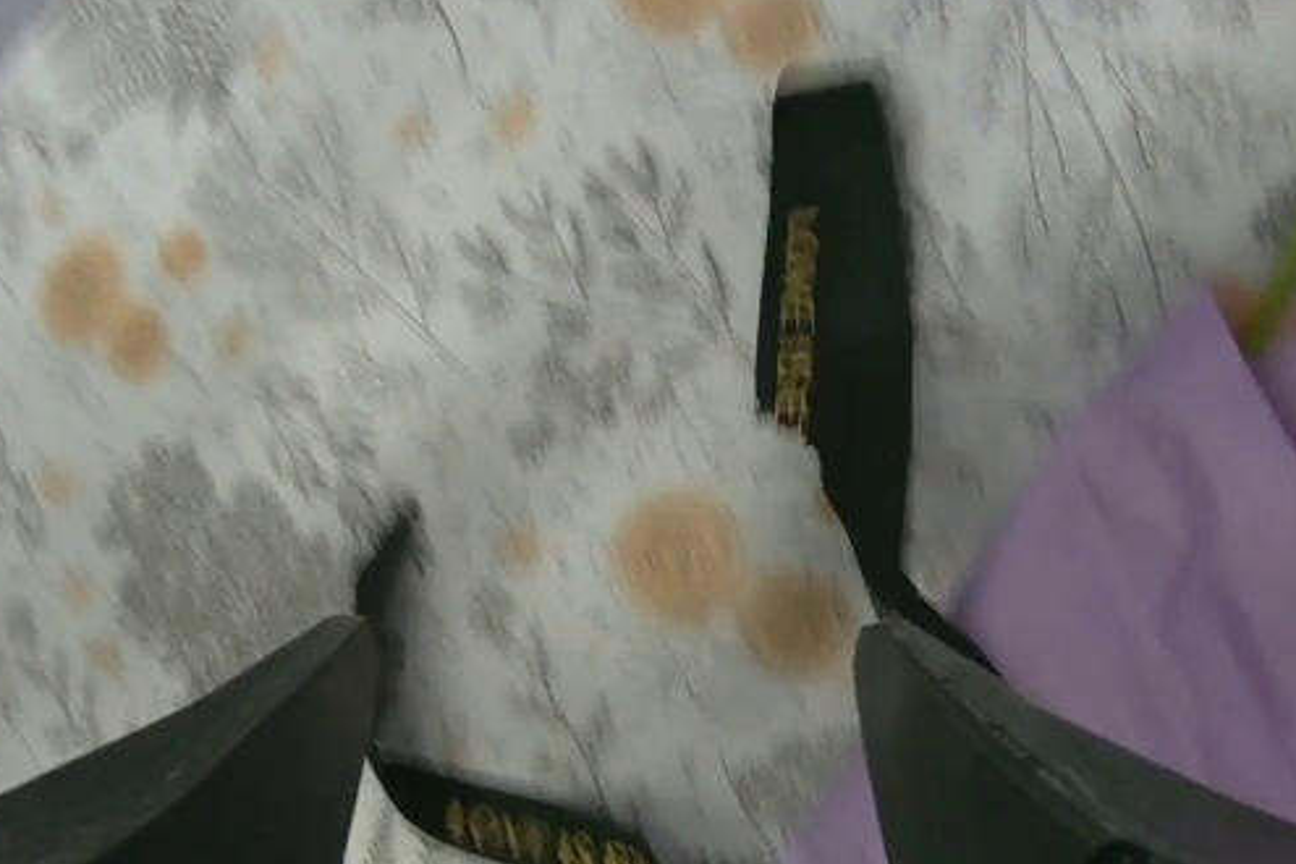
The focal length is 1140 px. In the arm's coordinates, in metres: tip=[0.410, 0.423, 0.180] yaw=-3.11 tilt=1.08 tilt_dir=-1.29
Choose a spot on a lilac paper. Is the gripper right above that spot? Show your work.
Lilac paper: at (1169, 606)
Going straight down, the gripper lands at: (886, 654)
Error right in the picture: about 0.068 m
Error up in the picture: about 0.009 m
Picture right, in the arm's axes = (cos(yaw), sin(yaw)) = (cos(-3.11), sin(-3.11)) = (-1.000, -0.032)
Picture up, in the arm's axes = (-sin(yaw), cos(yaw)) = (0.032, -1.000)
Move = error right * picture right + error up * picture up = 0.068 * (-1.000, -0.032) + 0.009 * (0.032, -1.000) = (-0.068, -0.011) m
New position = tip + move = (0.410, 0.423) + (-0.068, -0.011) = (0.342, 0.412) m
Length of the move = sqrt((-0.068)^2 + (-0.011)^2) = 0.069 m
Lined up (within 0.02 m)? 0.069 >= 0.02, so no
